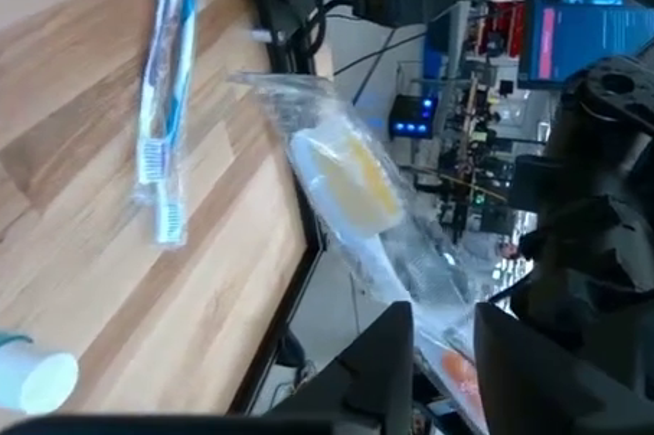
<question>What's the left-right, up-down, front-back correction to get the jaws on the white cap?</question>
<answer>Left: 13.8 cm, down: 4.5 cm, forward: 3.5 cm</answer>
